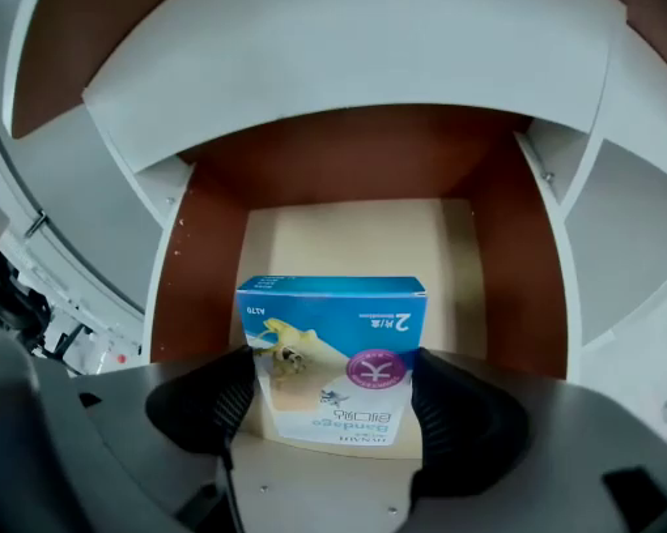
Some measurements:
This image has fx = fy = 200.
Of the open wooden desk drawer located at (345, 237) and pixel (338, 131), is the latter farther from the camera?
Answer:
Nope.
Please report the distance between the lens and pixel (464, 251).
Answer:
0.194 m.
how far is pixel (273, 106) from the open wooden desk drawer located at (345, 237) in real life
Answer:
0.169 m.
